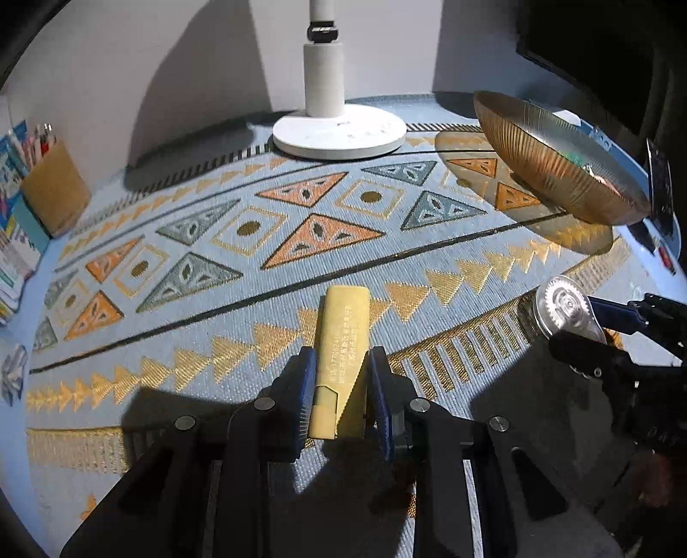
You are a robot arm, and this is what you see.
Q1. I want to know how far the spot at pixel 273,431 is from the camera. I need it in millimetres. Reply in plain English.
A1. The scene depth at the spot at pixel 273,431 is 70 mm.

Q2. Please tell me whether the spot at pixel 244,311 or the spot at pixel 399,237 is farther from the camera. Reply in plain English.
A2. Looking at the spot at pixel 244,311 and the spot at pixel 399,237, the one further back is the spot at pixel 399,237.

Q3. how about the spot at pixel 475,346, is it farther than 200 mm from the camera
A3. No.

Q4. How far would I have to move to get from the spot at pixel 536,243 to the spot at pixel 463,256 in a straight line? I need it in millimetres. Reply in plain English.
A4. Taking depth into account, the spot at pixel 536,243 and the spot at pixel 463,256 are 82 mm apart.

Q5. distance camera the spot at pixel 536,243
I need it in millimetres. Reply in plain English.
A5. The camera sees the spot at pixel 536,243 at a depth of 175 mm.

Q6. Given 200 mm, is the spot at pixel 298,114 nearer the camera than that?
A6. No.

Q7. Range to the spot at pixel 463,256? I need it in millimetres. Reply in plain English.
A7. The camera is separated from the spot at pixel 463,256 by 166 mm.

Q8. What distance is there between the spot at pixel 399,237 and the spot at pixel 244,311? I need it in millimetres. Reply in plain English.
A8. The 3D distance between the spot at pixel 399,237 and the spot at pixel 244,311 comes to 112 mm.

